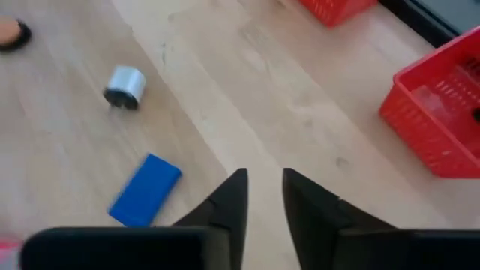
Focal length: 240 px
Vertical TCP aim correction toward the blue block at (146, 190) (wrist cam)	down
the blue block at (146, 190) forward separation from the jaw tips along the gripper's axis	0.083 metres
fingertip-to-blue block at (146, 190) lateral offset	left: 0.093 metres
